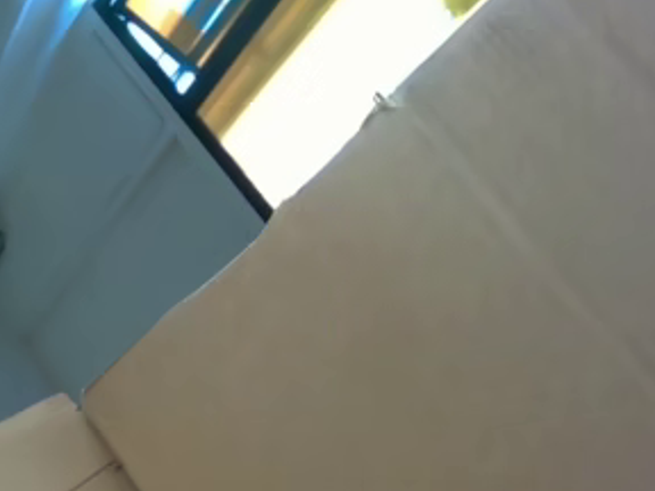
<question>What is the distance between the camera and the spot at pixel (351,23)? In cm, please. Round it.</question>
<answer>332 centimetres</answer>
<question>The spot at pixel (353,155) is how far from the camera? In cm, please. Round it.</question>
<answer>70 centimetres</answer>
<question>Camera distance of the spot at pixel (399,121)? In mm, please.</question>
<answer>661 millimetres</answer>
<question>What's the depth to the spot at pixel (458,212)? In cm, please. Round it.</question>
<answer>66 centimetres</answer>
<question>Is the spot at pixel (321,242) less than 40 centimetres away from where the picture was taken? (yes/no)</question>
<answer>No</answer>
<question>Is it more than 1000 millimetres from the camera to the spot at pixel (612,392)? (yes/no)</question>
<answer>No</answer>
